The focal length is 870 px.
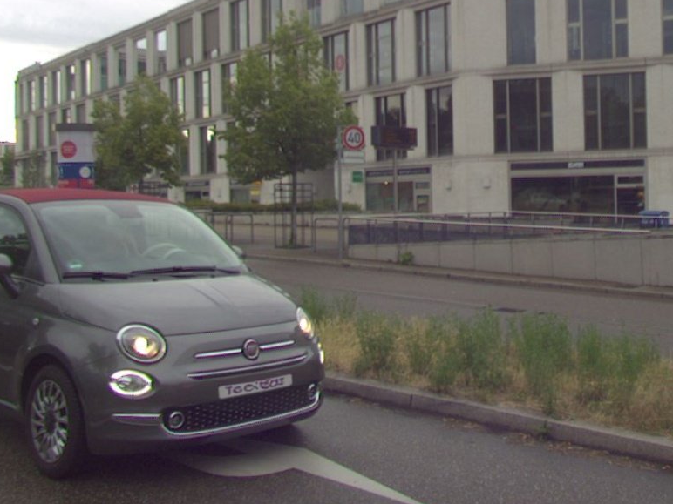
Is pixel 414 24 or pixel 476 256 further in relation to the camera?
pixel 414 24

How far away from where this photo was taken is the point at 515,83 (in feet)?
130

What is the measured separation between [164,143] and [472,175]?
51.1ft

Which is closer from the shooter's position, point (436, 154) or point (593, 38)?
point (436, 154)

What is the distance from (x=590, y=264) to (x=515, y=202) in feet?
76.6

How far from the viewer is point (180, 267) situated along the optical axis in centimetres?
534

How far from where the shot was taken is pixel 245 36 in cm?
5751

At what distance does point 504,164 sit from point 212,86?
92.7 feet

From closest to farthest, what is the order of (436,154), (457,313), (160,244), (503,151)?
1. (160,244)
2. (457,313)
3. (503,151)
4. (436,154)

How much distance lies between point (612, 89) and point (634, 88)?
4.67 ft

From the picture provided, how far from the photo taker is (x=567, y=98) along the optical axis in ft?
124

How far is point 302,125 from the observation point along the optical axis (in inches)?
951

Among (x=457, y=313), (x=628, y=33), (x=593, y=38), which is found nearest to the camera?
(x=457, y=313)

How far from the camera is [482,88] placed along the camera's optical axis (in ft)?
130

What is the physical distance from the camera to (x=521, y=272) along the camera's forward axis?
17.5 metres

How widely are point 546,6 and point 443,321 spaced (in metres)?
29.7

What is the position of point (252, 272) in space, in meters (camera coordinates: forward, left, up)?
(5.87, 0.54, -0.12)

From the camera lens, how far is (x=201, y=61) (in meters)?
62.8

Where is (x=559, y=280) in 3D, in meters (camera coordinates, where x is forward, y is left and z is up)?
(16.72, -4.37, -0.56)

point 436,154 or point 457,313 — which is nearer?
point 457,313

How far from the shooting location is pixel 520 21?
42014 mm

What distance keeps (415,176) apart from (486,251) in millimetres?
25155

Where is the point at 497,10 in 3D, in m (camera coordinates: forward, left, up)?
(39.02, -7.47, 10.88)
